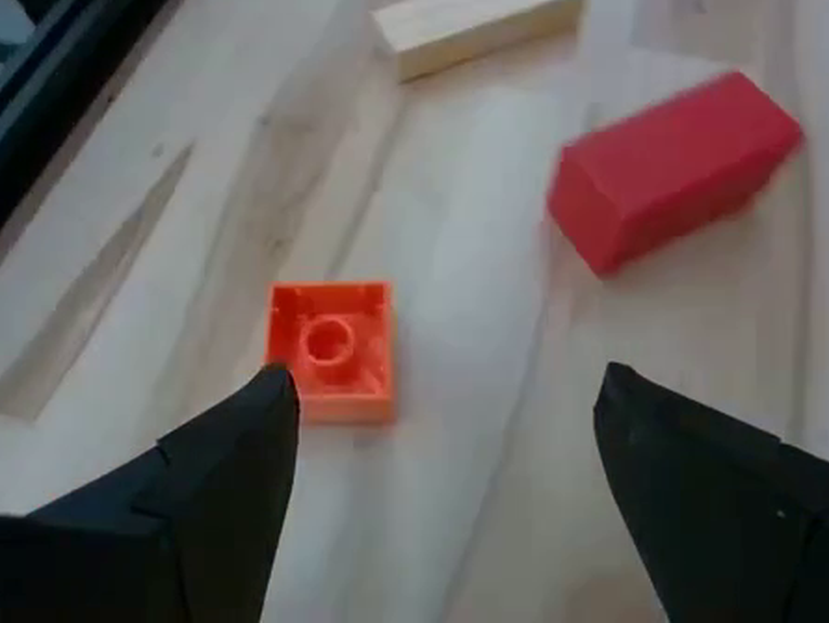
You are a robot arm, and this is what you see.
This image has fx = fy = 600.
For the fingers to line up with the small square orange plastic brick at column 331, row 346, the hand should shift 2.5 cm to the left.
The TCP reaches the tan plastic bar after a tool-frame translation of 2.1 cm to the right, 7.4 cm up and 13.7 cm forward.
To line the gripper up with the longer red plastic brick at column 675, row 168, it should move 6.6 cm to the right and 3.2 cm up.
